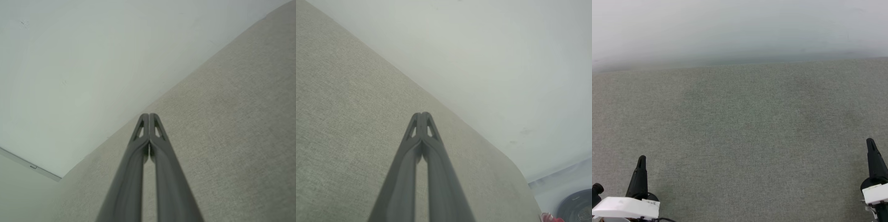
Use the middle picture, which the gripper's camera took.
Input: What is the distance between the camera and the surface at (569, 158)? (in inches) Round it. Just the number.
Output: 40
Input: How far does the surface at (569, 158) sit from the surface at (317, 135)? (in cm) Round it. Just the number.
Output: 130
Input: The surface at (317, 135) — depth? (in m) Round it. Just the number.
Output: 0.15
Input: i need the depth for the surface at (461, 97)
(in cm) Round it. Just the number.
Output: 69
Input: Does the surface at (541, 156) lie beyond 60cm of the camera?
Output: yes
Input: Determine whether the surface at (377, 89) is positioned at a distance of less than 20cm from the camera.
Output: no
